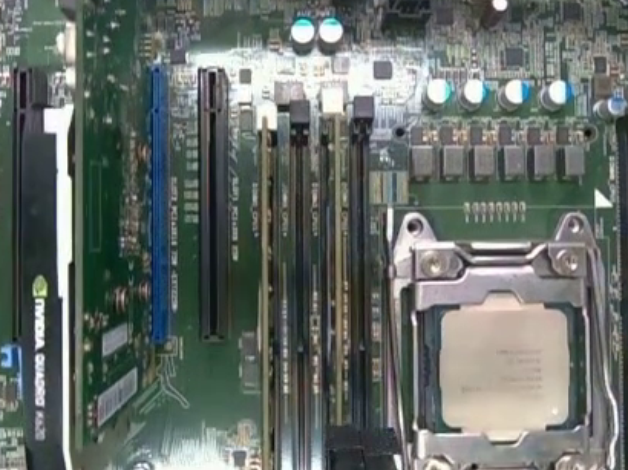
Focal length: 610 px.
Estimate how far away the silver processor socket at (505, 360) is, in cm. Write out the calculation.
Physical span ≈ 6.7 cm
Edge pixels: (412, 370), (607, 351)
Span in the image = √((607 - 412)² + (370 - 351)²) = 196 px
Distance from the camera = focal length × physical span / span in the image = 610 × 6.7 / 196 = 20.9 cm
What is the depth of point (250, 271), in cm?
20.5
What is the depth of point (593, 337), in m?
0.206
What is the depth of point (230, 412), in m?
0.204
